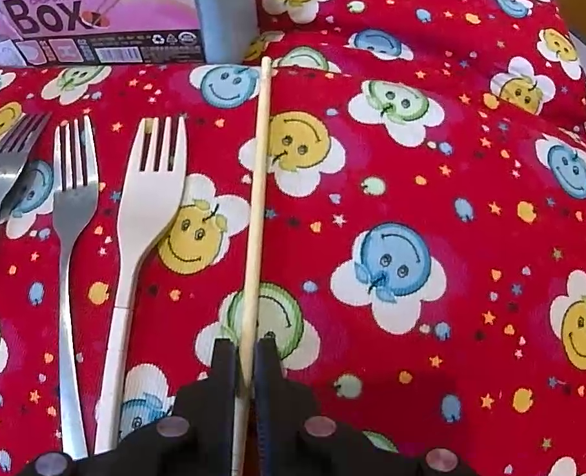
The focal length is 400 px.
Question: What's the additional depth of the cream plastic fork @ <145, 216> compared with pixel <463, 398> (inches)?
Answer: Approximately 0.9 inches.

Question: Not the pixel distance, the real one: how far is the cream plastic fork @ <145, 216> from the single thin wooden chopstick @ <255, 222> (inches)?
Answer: Approximately 1.7 inches.

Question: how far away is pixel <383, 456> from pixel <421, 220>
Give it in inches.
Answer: Approximately 3.7 inches.

